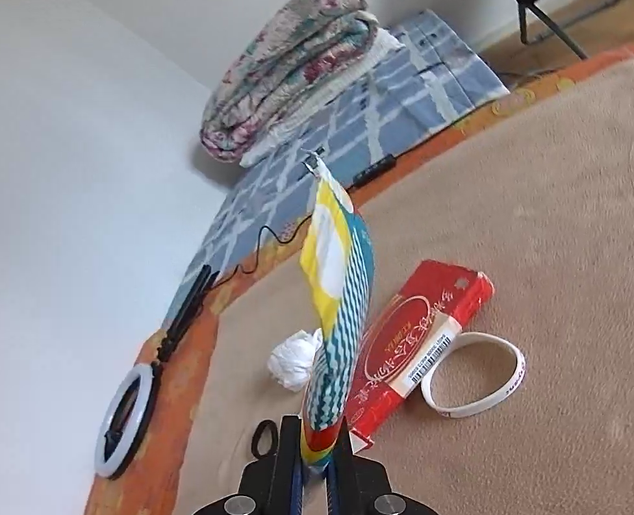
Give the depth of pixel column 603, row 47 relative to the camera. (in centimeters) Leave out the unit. 86.4
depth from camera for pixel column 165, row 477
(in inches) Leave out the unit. 17.9
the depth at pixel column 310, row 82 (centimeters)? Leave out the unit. 120.4
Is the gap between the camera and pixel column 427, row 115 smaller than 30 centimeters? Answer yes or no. no
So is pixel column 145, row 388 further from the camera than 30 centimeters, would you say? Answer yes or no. yes
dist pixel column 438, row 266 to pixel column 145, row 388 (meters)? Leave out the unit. 0.585
